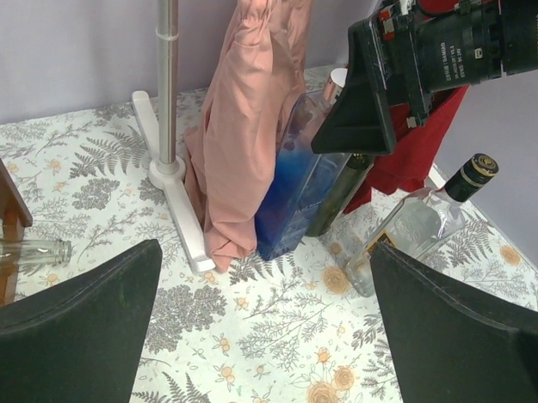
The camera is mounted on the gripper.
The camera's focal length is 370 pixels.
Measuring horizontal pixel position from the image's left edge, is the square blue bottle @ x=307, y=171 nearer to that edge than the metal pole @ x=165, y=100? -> No
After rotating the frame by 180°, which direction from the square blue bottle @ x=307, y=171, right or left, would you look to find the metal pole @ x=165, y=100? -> Right
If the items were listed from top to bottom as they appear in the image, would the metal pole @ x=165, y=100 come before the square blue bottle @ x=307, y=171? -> Yes
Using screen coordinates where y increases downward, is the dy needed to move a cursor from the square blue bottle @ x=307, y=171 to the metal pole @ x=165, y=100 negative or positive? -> Negative
